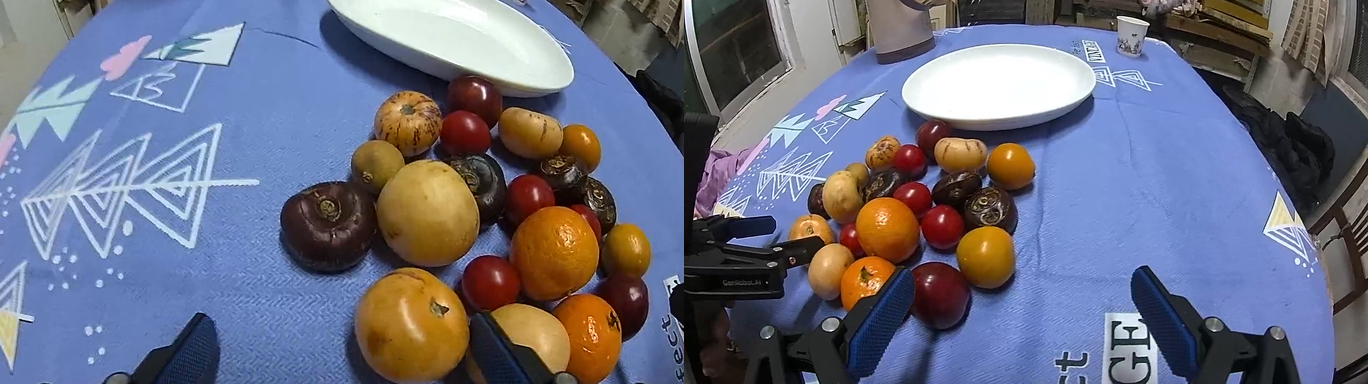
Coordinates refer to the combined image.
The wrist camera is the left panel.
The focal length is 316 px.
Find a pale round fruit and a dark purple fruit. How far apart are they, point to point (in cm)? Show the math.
Pale round fruit: at (427, 213), depth ≈ 11.7 cm
Dark purple fruit: at (328, 226), depth ≈ 13.3 cm
Offset in the image plane ≈ 3.9 cm
Depth offset = 13.3 - 11.7 = 1.6 cm
Total distance = √(offset in the image plane² + depth offset²) = √(3.9² + 1.6²) = 4.2 cm
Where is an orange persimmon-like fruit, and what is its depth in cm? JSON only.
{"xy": [411, 326], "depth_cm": 9.9}
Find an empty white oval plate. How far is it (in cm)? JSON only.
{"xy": [450, 26], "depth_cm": 28.1}
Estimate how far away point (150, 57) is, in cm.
23.4
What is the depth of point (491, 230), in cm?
16.0
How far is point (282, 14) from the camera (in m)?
0.278
